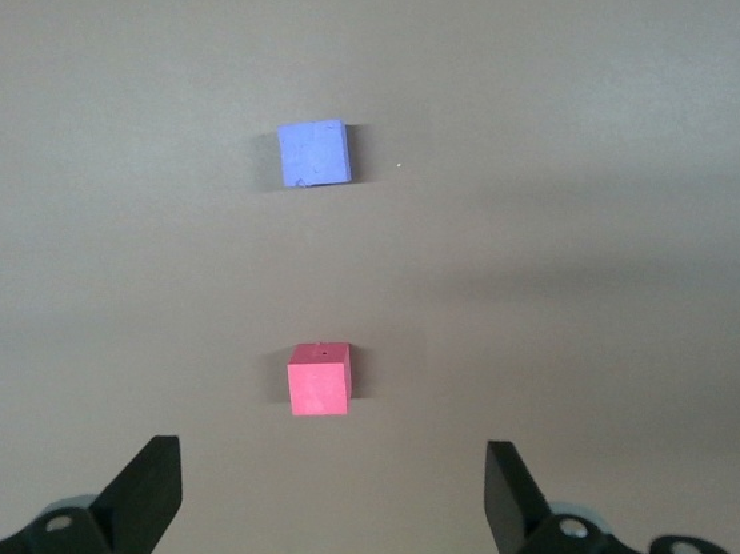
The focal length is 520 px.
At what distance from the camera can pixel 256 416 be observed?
2.030 ft

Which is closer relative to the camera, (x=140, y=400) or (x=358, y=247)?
(x=358, y=247)

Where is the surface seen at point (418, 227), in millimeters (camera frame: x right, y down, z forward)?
(52, -54, 562)

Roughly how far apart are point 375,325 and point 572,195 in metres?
0.256

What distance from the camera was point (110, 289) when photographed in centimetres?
59.1

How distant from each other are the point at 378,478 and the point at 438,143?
0.402 meters

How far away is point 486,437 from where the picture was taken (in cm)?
61.3

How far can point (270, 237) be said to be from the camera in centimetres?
57.1

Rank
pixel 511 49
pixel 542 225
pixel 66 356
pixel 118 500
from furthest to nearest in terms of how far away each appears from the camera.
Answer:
pixel 66 356
pixel 542 225
pixel 511 49
pixel 118 500

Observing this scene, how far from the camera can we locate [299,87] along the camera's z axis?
0.535m

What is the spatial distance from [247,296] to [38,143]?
282 millimetres

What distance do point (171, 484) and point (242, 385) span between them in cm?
47.8

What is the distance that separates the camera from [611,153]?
1.765ft

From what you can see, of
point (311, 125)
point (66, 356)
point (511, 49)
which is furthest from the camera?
point (66, 356)

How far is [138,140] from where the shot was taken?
0.552 m

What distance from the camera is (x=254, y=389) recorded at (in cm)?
61.1

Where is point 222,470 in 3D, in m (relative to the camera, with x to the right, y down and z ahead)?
(-0.183, 0.240, 0.637)

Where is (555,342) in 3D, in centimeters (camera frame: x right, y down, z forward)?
(21.0, 7.5, 58.5)

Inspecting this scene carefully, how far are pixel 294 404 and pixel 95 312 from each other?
0.261m

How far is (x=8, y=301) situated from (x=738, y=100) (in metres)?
0.828

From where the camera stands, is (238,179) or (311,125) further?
(238,179)

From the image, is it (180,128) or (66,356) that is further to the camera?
(66,356)

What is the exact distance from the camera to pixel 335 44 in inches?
20.64
